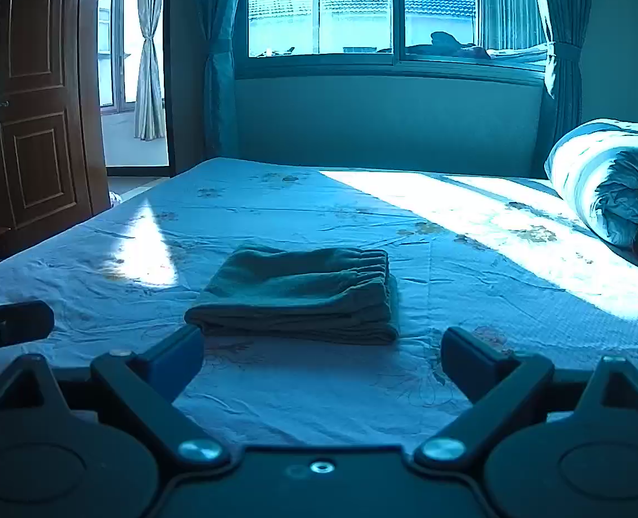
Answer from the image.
1. Report the depth value at the spot at pixel column 536, row 45.
80.8 inches
2. Relative to the spot at pixel column 304, row 260, how far back does the spot at pixel column 132, row 258 sit?
5.8 inches
3. Estimate the distance that separates the spot at pixel column 132, row 258 and the spot at pixel column 581, row 5.
81.7 inches
4. Estimate how far from the lens the spot at pixel column 240, row 186 is.
53.3 inches
5. what is distance between the spot at pixel column 608, row 290 and the spot at pixel column 304, row 260
22.5 inches
